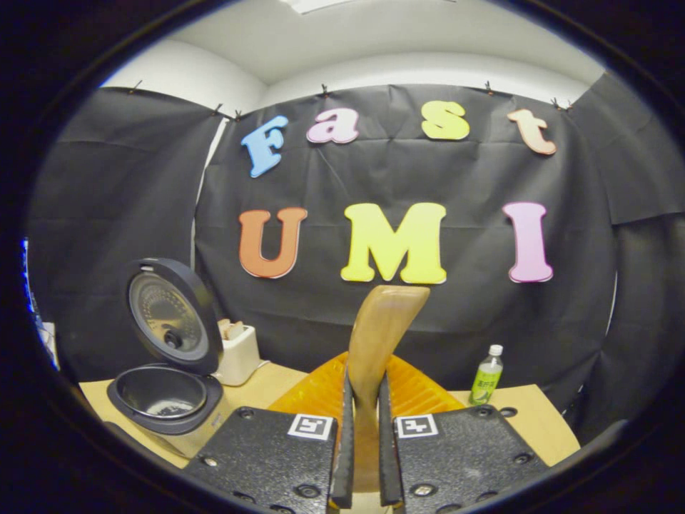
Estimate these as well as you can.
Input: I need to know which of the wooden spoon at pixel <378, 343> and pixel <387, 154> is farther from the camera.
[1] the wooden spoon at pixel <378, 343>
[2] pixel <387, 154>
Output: 2
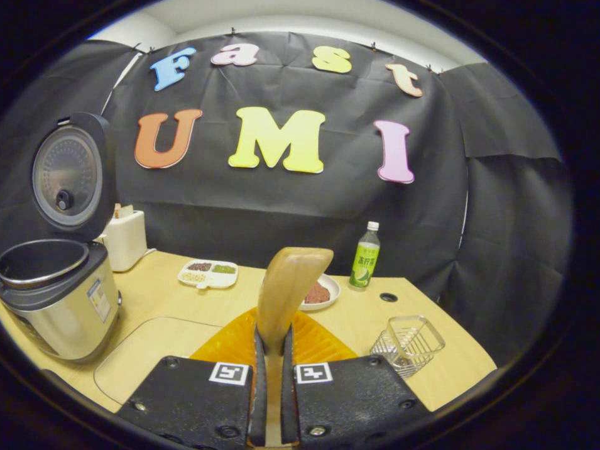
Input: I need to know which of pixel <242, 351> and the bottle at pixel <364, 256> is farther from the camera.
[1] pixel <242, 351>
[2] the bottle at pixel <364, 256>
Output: 2
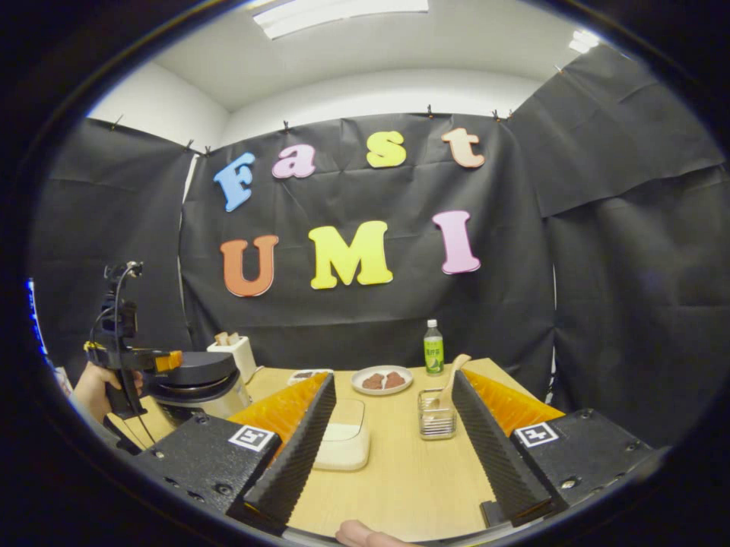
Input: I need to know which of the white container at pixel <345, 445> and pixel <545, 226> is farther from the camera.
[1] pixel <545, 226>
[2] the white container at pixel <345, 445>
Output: 1
